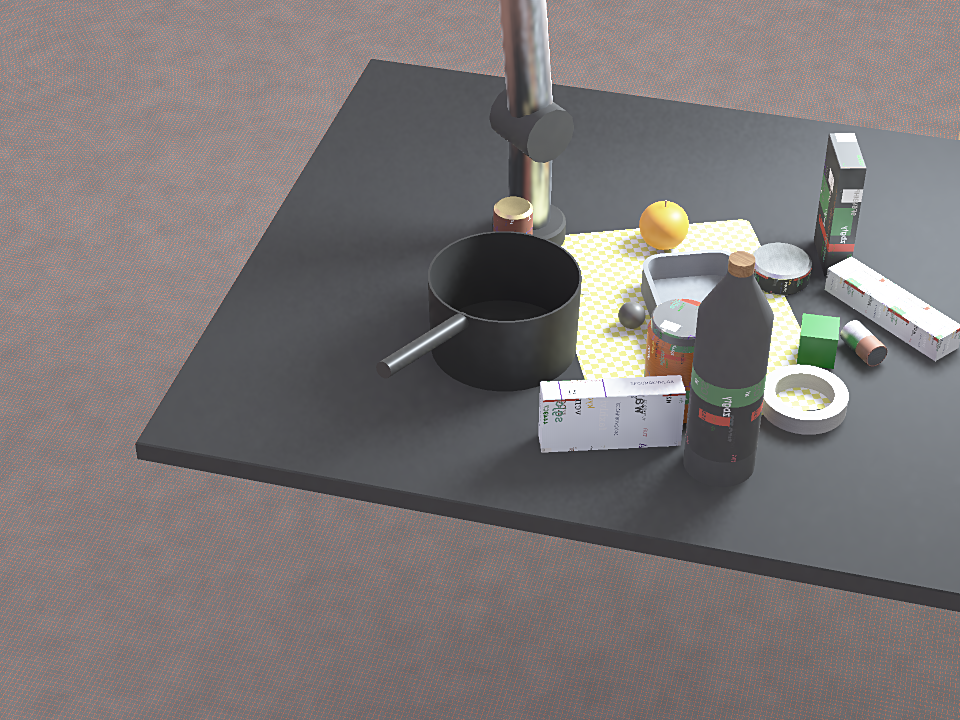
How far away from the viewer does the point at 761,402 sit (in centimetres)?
225.2

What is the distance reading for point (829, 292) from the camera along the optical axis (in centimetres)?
261.4

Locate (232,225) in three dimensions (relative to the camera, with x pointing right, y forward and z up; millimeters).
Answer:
(-550, 4200, 299)

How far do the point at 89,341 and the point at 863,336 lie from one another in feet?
6.242

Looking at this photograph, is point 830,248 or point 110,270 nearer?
point 830,248

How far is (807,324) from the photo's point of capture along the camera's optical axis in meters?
2.480

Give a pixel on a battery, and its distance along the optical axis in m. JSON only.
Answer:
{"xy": [863, 343], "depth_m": 2.481}

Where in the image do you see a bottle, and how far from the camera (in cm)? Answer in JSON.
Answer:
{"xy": [728, 377], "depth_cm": 219.8}

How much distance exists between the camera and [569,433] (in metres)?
2.336

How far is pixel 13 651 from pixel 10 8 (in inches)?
90.73

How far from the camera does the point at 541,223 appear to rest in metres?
2.667

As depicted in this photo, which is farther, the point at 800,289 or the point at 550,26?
the point at 550,26

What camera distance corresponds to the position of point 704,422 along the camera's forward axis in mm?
2254

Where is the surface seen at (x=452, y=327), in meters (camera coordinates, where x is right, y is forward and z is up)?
(-0.034, 2.358, 0.041)

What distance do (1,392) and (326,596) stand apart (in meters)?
0.876

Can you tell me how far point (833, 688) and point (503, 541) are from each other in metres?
0.648

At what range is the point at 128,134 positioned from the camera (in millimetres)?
4492

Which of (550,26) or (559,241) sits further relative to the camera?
(550,26)

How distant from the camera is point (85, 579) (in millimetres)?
3344
